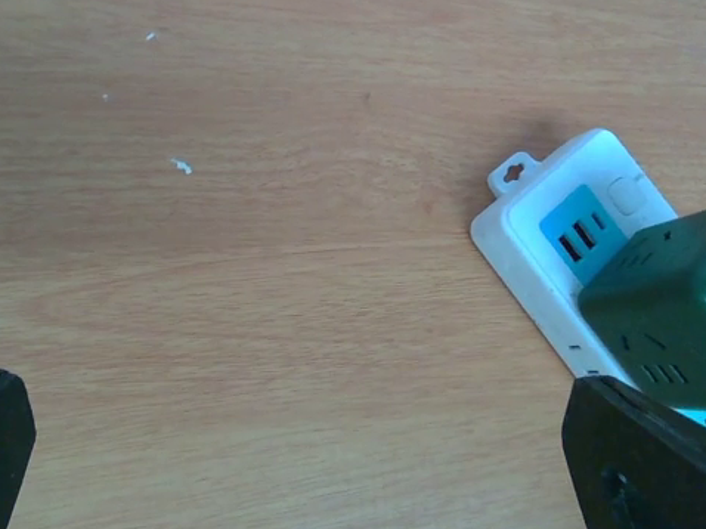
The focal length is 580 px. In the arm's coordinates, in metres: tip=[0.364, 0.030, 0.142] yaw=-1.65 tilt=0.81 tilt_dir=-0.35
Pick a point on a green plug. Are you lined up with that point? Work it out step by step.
Green plug: at (691, 302)
Going straight down, the gripper lands at: (206, 396)
Offset right in the image ≈ 0.141 m
Offset up in the image ≈ 0.029 m
Image right, in the arm's axes = (cos(yaw), sin(yaw)) = (cos(-1.65), sin(-1.65)) = (-0.079, -0.997)
Image up, in the arm's axes = (-sin(yaw), cos(yaw)) = (0.997, -0.079)
Move = offset right × image right + offset up × image up = 0.141 × (-0.079, -0.997) + 0.029 × (0.997, -0.079) = (0.018, -0.143) m
Goal = tip + move = (0.364, 0.030) + (0.018, -0.143) = (0.382, -0.113) m
Length of the move = √(0.018² + (-0.143)²) = 0.144 m
Lined up (within 0.02 m)? 0.144 ≥ 0.02, so no
